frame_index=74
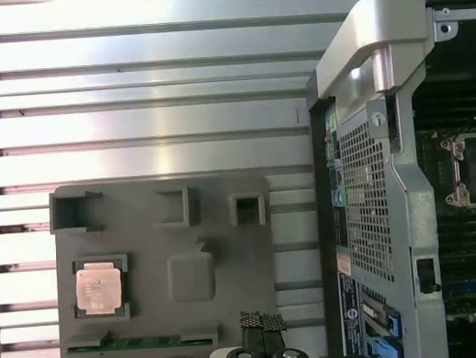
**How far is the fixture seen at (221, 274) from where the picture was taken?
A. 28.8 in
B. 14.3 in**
B

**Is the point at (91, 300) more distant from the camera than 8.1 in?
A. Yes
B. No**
A

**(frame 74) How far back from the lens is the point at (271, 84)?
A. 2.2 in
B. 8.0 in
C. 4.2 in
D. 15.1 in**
D

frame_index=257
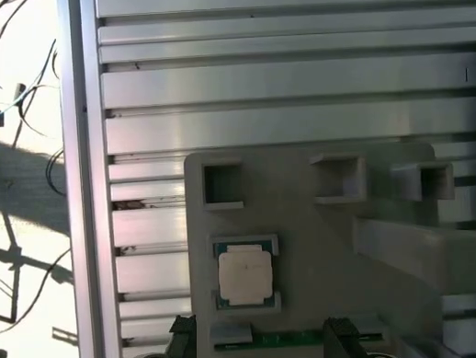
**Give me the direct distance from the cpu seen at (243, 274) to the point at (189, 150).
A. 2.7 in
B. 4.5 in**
B

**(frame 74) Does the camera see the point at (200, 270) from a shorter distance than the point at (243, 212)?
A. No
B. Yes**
B

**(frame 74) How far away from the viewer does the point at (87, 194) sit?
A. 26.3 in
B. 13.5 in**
B

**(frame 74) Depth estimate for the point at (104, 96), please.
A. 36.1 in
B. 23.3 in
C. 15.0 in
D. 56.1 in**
C

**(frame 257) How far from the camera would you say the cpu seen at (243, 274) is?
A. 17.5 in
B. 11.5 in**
B

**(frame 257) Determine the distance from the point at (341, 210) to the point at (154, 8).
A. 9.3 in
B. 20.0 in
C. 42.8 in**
A

